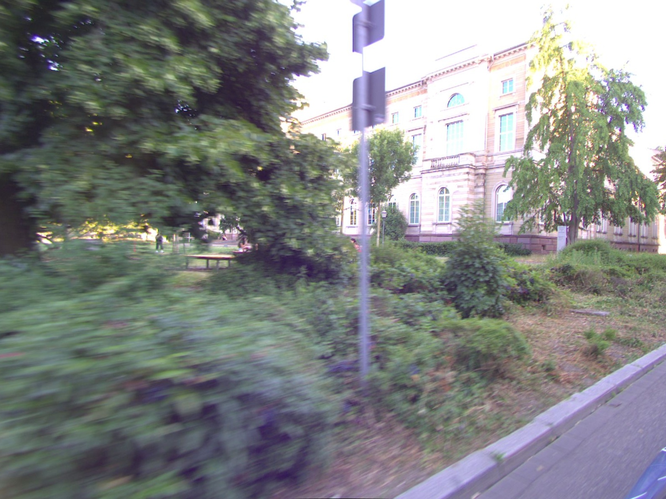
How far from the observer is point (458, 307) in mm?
6888

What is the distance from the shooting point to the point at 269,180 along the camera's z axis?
6320mm

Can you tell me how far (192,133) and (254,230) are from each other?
6.03 feet

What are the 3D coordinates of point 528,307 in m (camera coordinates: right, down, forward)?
(3.89, 1.10, 8.13)

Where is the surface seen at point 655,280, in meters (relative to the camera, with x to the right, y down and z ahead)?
(9.14, 0.85, 11.48)

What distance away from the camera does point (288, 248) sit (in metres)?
5.98

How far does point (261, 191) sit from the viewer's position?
5.89m

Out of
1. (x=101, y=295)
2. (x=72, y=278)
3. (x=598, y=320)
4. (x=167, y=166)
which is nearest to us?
(x=101, y=295)

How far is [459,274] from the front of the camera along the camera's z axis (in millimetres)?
6739

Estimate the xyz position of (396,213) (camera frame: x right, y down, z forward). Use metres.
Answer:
(6.84, -3.64, 43.74)

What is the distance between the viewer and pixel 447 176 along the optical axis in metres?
39.1

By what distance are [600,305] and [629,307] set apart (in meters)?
0.54

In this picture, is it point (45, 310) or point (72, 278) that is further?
point (72, 278)

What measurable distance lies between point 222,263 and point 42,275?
253cm

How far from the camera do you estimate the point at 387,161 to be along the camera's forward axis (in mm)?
21978

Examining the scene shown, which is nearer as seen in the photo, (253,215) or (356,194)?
(253,215)

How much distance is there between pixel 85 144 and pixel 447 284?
5.62 m

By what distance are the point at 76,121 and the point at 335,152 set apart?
11.8 feet

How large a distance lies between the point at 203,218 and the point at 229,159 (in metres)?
0.90

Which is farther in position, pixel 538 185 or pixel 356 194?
pixel 538 185

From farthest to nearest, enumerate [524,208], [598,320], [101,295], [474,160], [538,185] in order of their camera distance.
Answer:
[474,160]
[538,185]
[524,208]
[598,320]
[101,295]

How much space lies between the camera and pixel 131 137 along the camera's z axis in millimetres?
4542

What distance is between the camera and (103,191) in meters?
4.16
